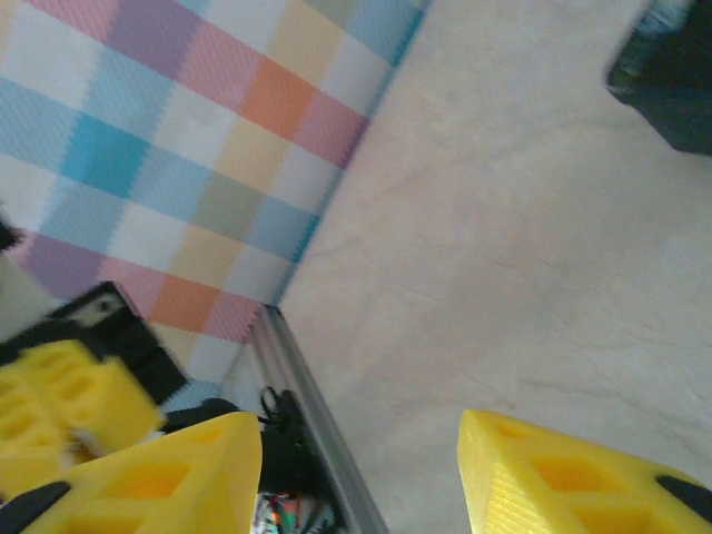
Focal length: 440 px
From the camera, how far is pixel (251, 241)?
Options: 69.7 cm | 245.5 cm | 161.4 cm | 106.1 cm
69.7 cm
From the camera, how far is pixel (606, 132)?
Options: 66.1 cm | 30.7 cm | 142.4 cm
30.7 cm
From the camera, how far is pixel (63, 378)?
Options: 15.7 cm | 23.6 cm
15.7 cm
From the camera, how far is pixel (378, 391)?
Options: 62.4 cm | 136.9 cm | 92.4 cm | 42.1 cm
42.1 cm
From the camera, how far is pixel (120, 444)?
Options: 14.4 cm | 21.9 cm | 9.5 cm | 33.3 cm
14.4 cm
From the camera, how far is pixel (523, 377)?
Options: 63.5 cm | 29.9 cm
29.9 cm
